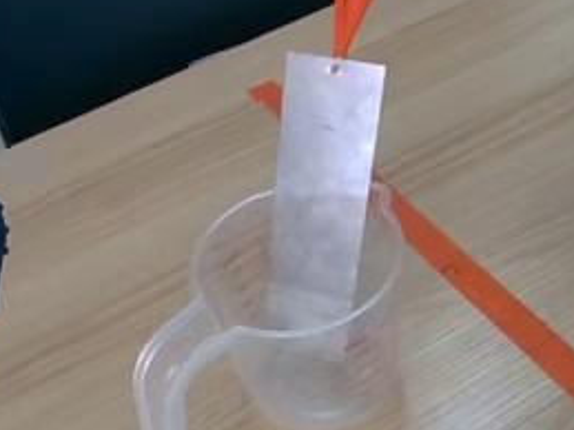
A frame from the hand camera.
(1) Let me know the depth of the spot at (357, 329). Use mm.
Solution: 350 mm
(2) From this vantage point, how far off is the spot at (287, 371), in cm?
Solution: 36.3 cm
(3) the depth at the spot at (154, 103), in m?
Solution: 0.652 m
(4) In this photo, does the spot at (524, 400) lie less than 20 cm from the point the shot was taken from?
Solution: No
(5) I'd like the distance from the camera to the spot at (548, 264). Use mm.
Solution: 464 mm
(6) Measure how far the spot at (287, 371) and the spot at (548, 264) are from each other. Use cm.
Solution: 17.5 cm
